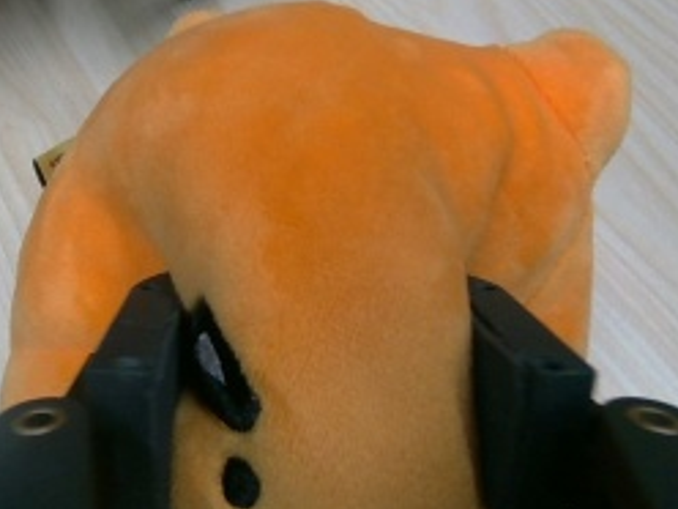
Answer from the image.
The front-to-back separation from pixel (583, 409) back to pixel (31, 6) is 14.9 centimetres.
Between pixel (583, 409) and pixel (446, 403), the distance is 1.6 centimetres.
The estimated depth of pixel (345, 173) from the camera is 8.7 centimetres.
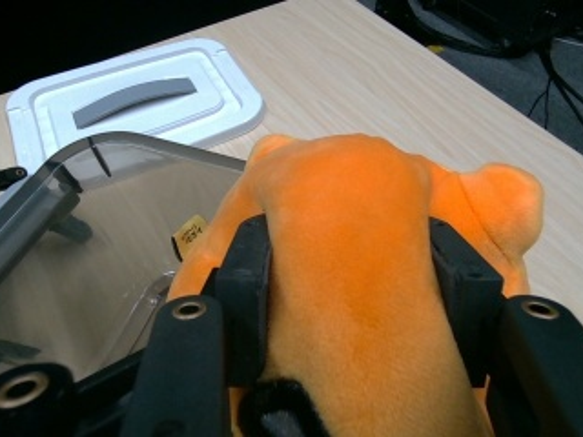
The front-to-back separation from pixel (556, 388) back to pixel (334, 304) is 2.5 centimetres.
Between pixel (467, 403) and pixel (33, 166), the distance is 41.7 centimetres.
The estimated depth of pixel (467, 403) from the camera is 6.8 centimetres.
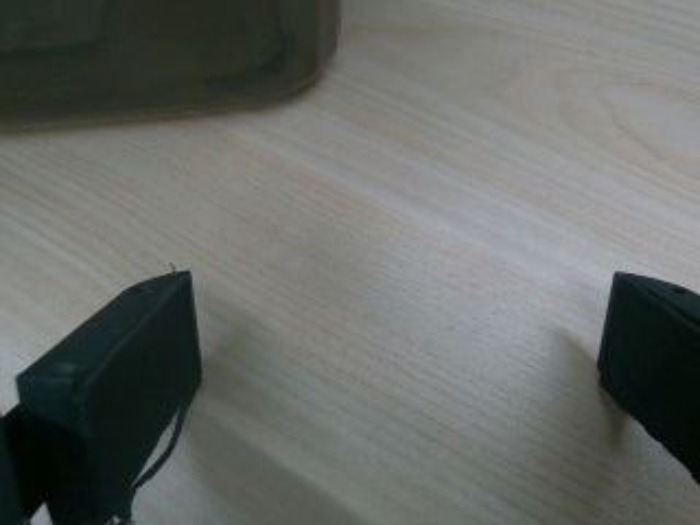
The front-to-back separation from pixel (31, 464) back to pixel (434, 250) is 5.7 centimetres.
Between pixel (364, 502) and pixel (434, 250), the distance is 5.7 centimetres.
The estimated depth of pixel (401, 224) from the camera is 11.9 centimetres.
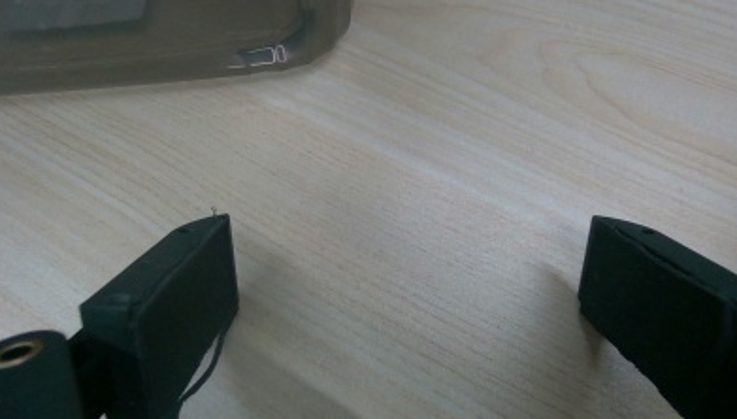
The front-to-back separation from pixel (225, 340) back to pixel (370, 140) is 2.8 centimetres.
Between pixel (370, 140) and pixel (155, 259), the distance is 7.4 centimetres.
The estimated depth of pixel (53, 238) from the camera is 11.0 centimetres.
